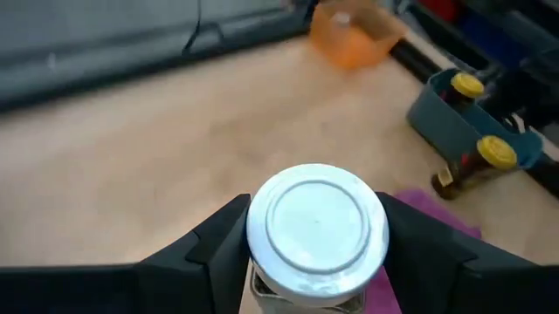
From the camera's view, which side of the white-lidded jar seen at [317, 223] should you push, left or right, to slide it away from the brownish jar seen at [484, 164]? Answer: right
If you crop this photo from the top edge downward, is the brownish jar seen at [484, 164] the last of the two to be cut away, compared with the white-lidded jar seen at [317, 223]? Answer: no
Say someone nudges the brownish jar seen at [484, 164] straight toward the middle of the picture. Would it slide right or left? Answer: left
